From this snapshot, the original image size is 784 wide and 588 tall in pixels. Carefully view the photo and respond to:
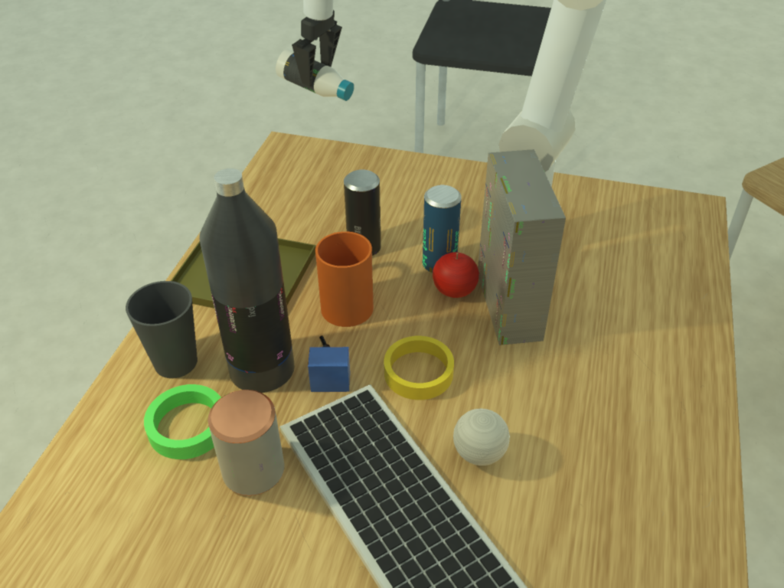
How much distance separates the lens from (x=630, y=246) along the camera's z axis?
125.1cm

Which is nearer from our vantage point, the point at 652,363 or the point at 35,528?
the point at 35,528

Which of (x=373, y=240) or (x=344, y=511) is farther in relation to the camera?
(x=373, y=240)

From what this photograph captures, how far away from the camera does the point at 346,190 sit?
3.792 feet

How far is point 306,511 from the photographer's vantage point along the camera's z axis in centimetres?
91.1

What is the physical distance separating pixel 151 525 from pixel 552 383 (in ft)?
1.726

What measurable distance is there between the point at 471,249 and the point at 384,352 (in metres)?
0.258

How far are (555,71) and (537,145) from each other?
4.13 inches

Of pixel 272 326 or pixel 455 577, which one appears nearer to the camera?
pixel 455 577

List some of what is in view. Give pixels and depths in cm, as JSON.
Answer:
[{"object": "bottle", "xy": [247, 287], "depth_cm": 91.1}, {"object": "box", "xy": [519, 245], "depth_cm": 97.6}]

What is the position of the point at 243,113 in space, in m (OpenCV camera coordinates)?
(-0.553, -0.670, 2.949)

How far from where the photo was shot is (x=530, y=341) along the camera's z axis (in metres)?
1.100

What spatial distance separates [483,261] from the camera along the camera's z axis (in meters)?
1.152

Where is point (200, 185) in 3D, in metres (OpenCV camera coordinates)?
(-0.630, -0.357, 2.617)

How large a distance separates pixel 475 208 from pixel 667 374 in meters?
0.432

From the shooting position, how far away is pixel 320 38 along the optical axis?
4.046 ft

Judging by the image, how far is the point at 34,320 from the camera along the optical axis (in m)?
2.163

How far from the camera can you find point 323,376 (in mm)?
1017
